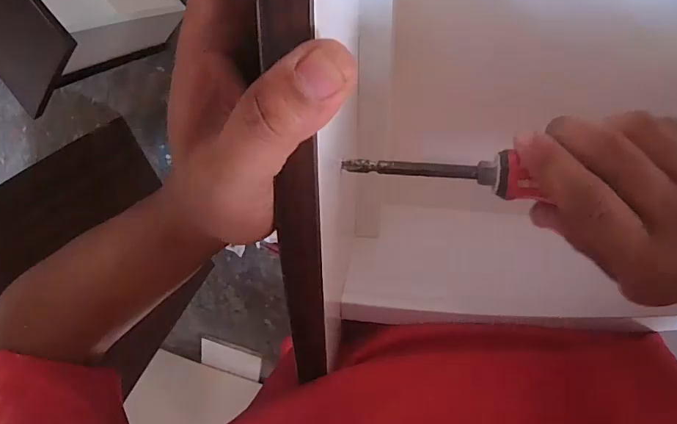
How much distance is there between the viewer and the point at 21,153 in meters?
1.048

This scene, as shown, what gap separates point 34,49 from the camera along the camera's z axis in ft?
1.452

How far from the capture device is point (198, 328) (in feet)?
3.780

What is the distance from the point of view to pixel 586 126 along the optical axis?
0.179 metres

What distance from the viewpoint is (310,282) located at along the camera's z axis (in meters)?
0.198

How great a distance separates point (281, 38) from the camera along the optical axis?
0.429 ft

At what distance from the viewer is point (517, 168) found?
7.60 inches

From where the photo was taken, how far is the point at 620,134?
165 mm

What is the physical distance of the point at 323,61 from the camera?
0.126 metres
